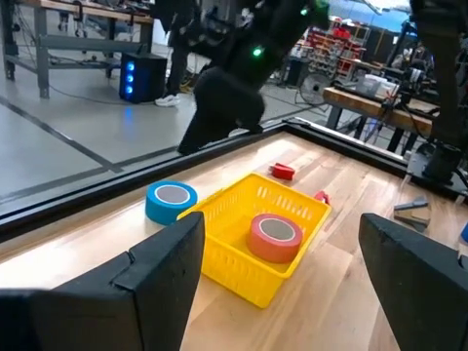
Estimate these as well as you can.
With x counting up from the image's left edge, would assigning the red-orange roll near [276, 235]'s x to the light blue tape roll near [172, 196] by mistake give an x that is too small or too large? Answer in JSON. -> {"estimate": "too large"}
Once the picture is given a quarter turn to the left, is the red-orange roll near [276, 235] positioned lower or higher than the light blue tape roll near [172, 196]? Answer in JSON. -> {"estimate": "higher"}
